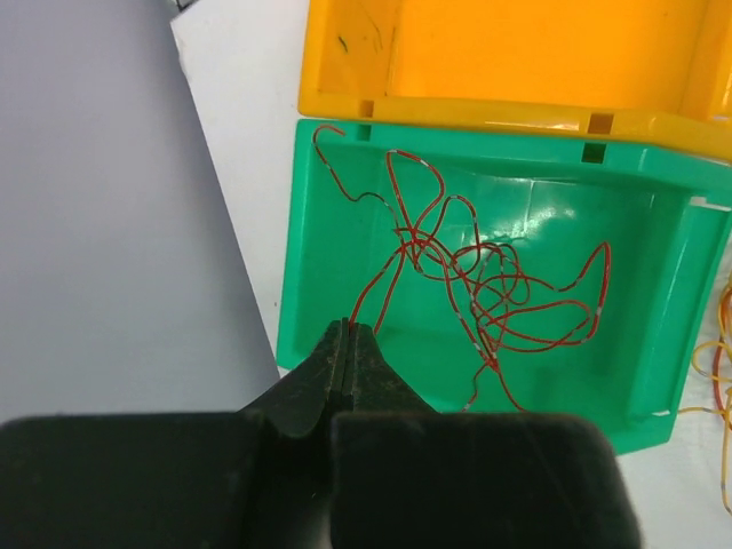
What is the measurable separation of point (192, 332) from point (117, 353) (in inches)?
2.11

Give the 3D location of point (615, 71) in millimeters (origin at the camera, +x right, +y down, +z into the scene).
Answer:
(115, -98, 207)

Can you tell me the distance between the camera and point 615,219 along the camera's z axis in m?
0.216

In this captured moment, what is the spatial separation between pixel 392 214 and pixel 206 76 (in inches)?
6.90

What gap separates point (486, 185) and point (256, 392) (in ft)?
0.720

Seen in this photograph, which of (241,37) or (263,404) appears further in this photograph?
(241,37)

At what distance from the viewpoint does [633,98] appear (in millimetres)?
206

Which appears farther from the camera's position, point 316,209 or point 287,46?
point 287,46

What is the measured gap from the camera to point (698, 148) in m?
0.156

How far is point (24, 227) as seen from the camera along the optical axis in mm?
230

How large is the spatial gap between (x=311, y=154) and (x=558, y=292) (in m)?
0.144

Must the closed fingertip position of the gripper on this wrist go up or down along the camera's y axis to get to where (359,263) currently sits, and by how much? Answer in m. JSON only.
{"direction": "up", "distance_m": 0.026}

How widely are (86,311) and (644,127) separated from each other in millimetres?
275

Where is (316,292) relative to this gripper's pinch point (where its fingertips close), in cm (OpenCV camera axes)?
(-2.1, -1.1, 7.6)

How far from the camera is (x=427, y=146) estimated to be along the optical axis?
0.178 meters

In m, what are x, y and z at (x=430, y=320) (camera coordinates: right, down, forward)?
(0.036, 0.024, 0.265)

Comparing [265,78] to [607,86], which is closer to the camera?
[607,86]

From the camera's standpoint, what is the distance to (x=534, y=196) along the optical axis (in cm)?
23.2

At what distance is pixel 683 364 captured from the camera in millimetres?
186

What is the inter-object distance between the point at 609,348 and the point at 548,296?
38mm

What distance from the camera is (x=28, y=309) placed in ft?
0.728

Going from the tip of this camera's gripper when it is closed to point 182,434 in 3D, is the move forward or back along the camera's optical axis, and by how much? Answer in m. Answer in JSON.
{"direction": "back", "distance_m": 0.117}

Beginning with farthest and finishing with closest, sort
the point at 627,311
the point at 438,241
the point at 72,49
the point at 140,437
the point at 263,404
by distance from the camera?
1. the point at 72,49
2. the point at 438,241
3. the point at 627,311
4. the point at 263,404
5. the point at 140,437

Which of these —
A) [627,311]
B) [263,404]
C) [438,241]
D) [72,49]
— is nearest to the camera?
[263,404]

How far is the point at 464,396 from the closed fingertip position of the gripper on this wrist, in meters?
0.069

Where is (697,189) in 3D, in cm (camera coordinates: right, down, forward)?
(12.1, -3.4, 16.4)

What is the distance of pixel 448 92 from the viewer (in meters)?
0.241
